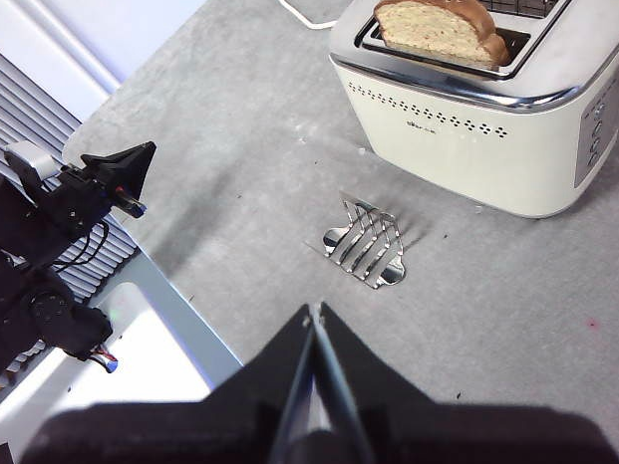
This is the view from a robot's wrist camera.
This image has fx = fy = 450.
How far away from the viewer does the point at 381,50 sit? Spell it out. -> Forty centimetres
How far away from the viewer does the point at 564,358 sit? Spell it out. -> Thirty-nine centimetres
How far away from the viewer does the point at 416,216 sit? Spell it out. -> Fifty-one centimetres
